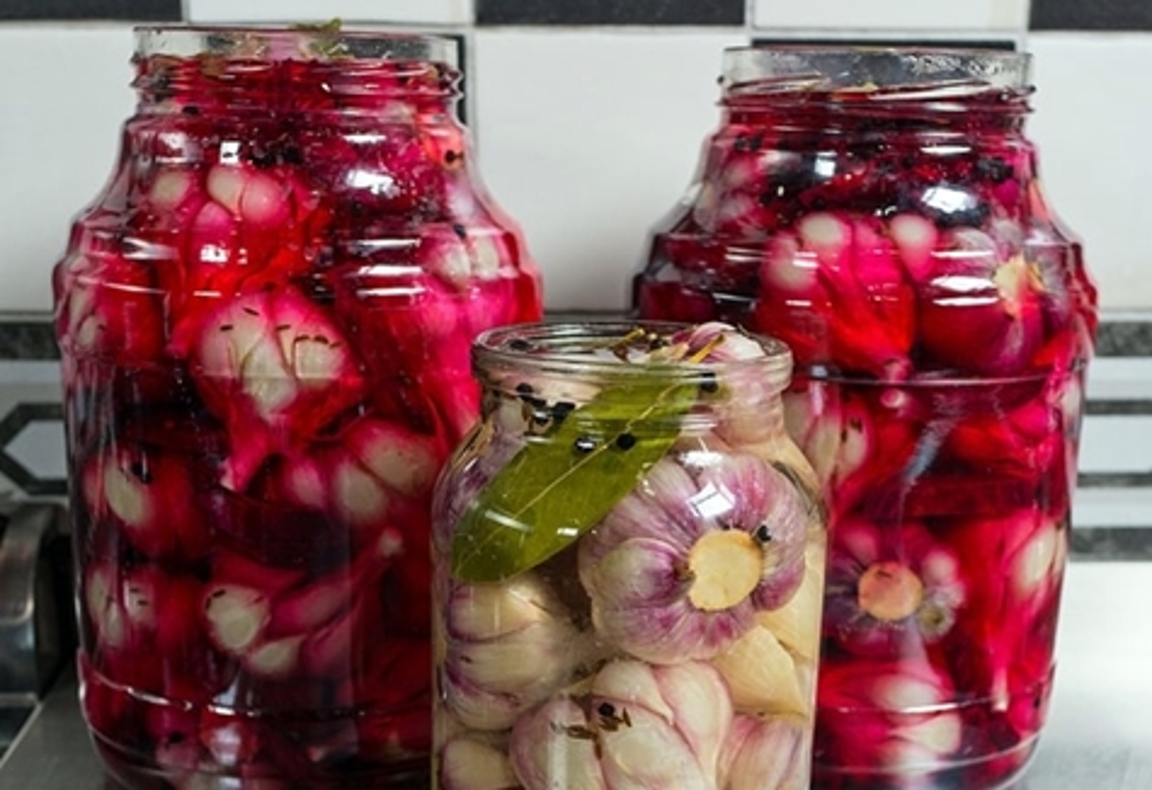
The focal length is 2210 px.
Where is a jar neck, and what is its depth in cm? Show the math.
Location: (294, 73)
Edge pixels: (137, 69), (459, 76)
Size in pixels = sqrt((459 - 137)^2 + (76 - 69)^2) = 322 px
Real size ≈ 9.6 cm
Depth = focal length * real size / size in pixels = 2210 * 9.6 / 322 = 65.9 cm
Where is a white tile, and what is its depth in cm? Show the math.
Location: (592, 144)
Edge pixels: (551, 306), (622, 32)
Size in pixels = sqrt((622 - 551)^2 + (306 - 32)^2) = 283 px
Real size ≈ 10.4 cm
Depth = focal length * real size / size in pixels = 2210 * 10.4 / 283 = 81.2 cm
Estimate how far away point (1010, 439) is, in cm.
68.1
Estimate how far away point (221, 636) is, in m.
0.666
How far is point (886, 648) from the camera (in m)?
0.686
